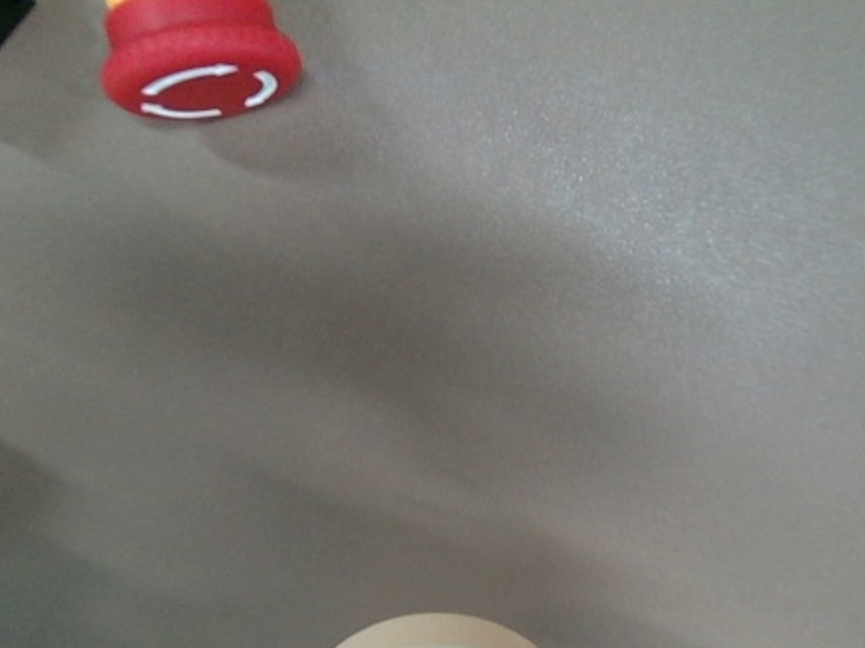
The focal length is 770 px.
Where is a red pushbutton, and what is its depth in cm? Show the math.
Position in the image: (200, 54)
Edge pixels: (111, 51), (297, 51)
Apparent size = 297 - 111 = 186 px
True size ≈ 3.4 cm
Depth = focal length × true size / apparent size = 770 × 3.4 / 186 = 14.1 cm
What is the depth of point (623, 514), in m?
0.191
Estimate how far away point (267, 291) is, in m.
0.179
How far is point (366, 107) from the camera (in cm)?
16.9
